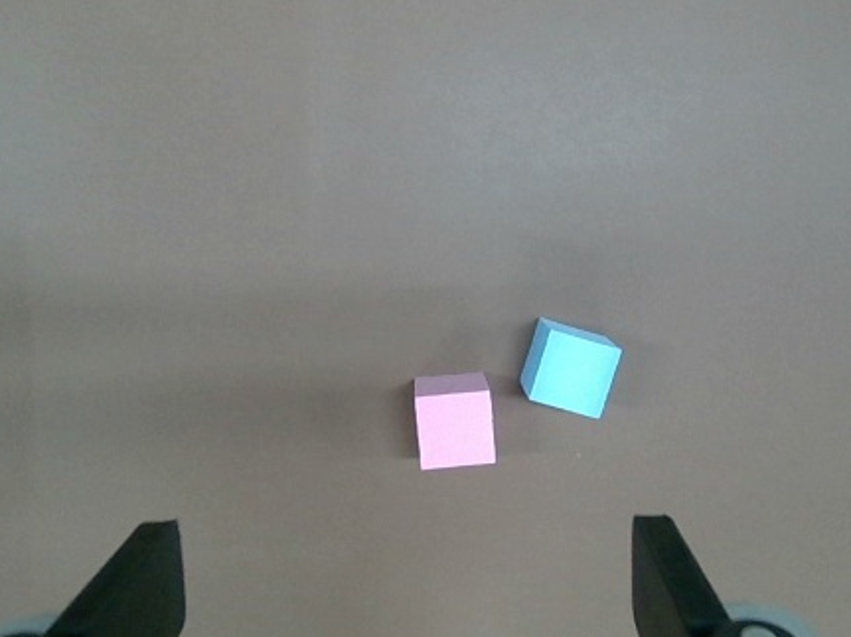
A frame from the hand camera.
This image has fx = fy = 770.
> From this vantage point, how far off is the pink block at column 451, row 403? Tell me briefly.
Somewhere near 23.8 inches.
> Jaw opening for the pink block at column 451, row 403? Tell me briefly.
The pink block at column 451, row 403: about 2.3 inches.
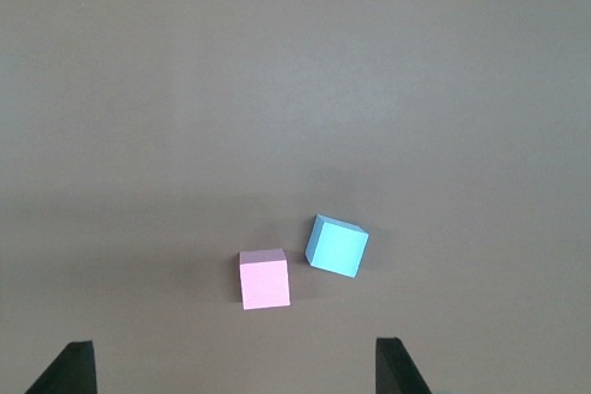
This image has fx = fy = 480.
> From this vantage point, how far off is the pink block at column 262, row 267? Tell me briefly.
Somewhere near 23.8 inches.
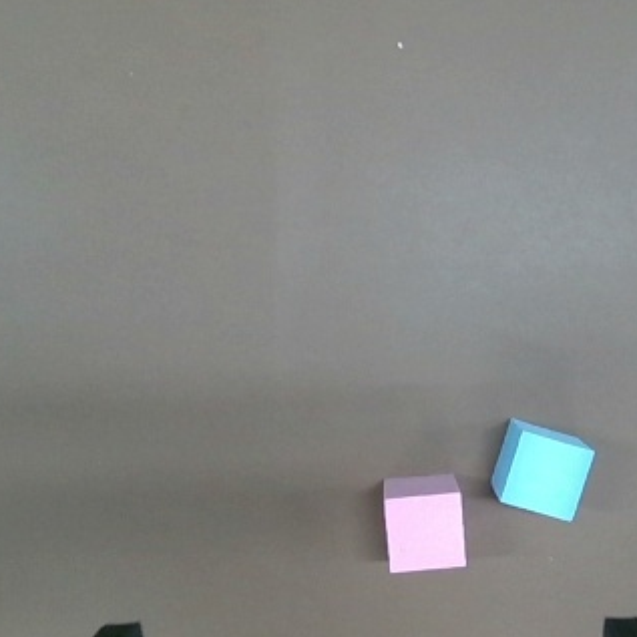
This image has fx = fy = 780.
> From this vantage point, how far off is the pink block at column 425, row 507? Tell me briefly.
Somewhere near 23.8 inches.
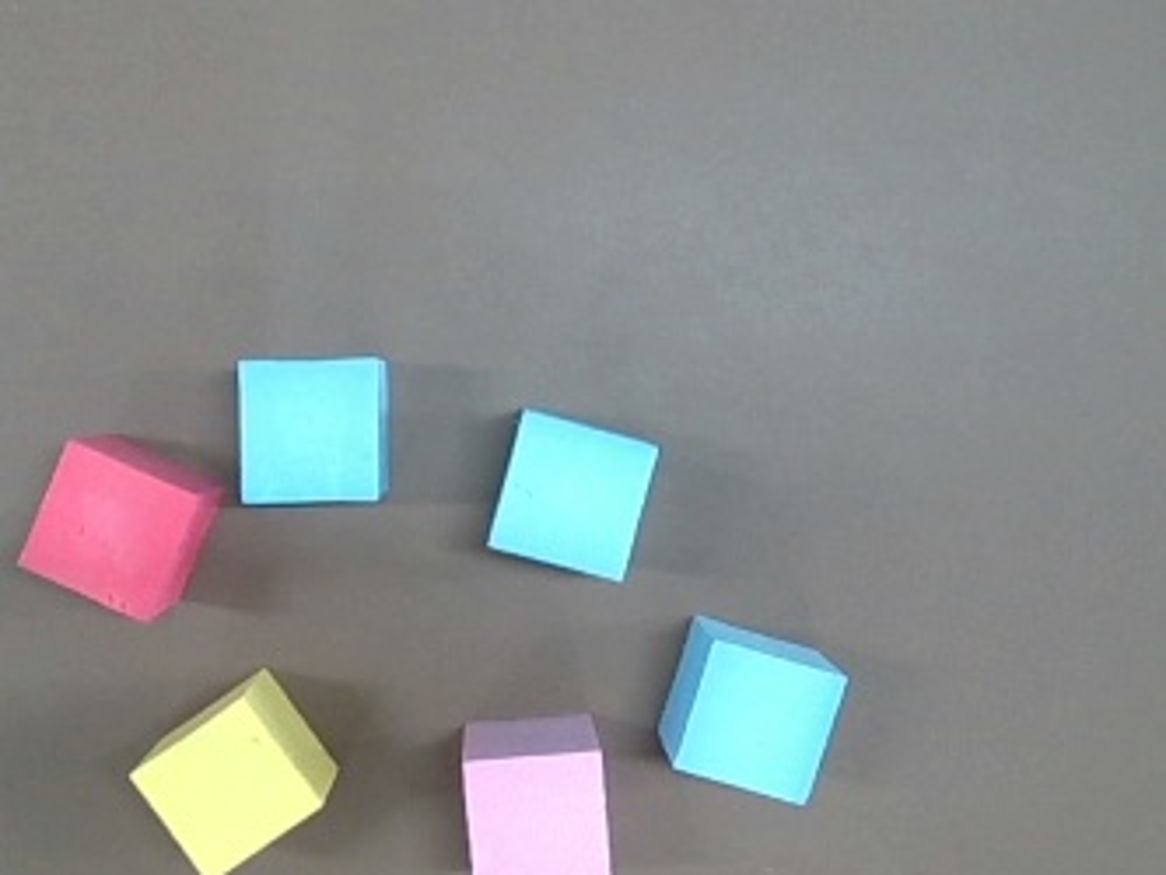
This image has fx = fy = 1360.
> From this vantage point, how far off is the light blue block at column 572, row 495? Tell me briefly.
Somewhere near 22.6 inches.
